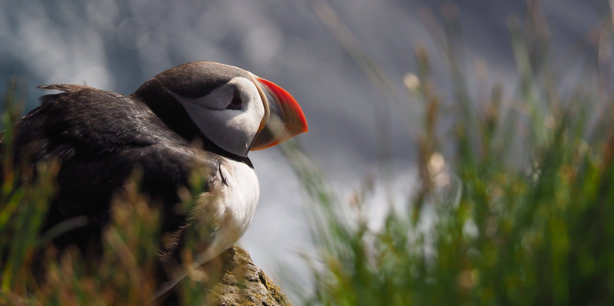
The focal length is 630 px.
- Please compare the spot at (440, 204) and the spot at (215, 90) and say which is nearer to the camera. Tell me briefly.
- I'd say the spot at (440, 204).
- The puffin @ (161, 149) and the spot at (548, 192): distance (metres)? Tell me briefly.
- Best guess: 0.205 meters.
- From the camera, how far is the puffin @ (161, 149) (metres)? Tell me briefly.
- That's 0.334 meters.
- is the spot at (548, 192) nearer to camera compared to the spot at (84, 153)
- yes
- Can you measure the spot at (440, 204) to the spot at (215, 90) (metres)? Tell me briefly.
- Just about 0.202 meters.
